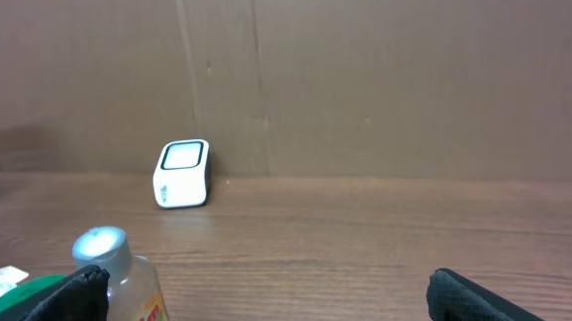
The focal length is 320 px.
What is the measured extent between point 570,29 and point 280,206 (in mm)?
505

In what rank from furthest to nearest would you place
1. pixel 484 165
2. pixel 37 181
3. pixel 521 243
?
1. pixel 37 181
2. pixel 484 165
3. pixel 521 243

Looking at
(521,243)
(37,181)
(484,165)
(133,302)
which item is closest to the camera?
(133,302)

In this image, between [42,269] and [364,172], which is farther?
[364,172]

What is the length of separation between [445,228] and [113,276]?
0.421 meters

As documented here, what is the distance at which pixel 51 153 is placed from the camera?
0.772 m

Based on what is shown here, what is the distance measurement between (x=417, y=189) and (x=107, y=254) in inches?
20.04

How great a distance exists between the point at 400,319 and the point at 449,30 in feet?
1.423

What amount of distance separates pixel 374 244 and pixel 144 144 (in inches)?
20.95

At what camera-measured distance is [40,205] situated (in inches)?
23.82

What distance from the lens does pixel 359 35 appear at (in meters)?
0.537

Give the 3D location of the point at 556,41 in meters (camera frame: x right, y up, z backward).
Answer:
(0.402, 0.177, -0.490)

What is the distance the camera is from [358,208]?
52.0 cm

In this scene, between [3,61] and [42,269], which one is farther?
[3,61]

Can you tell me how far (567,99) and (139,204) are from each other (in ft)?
2.420

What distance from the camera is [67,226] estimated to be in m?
0.525

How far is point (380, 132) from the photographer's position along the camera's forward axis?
1.944 feet

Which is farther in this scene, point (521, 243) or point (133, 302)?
point (521, 243)

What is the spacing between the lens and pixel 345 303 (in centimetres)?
33.8

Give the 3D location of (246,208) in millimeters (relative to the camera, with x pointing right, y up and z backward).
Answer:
(-67, -82, -544)

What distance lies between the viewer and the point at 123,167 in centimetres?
74.1

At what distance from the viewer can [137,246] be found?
0.460m

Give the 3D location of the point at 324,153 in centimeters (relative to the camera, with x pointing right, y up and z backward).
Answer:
(7.3, 1.3, -62.9)
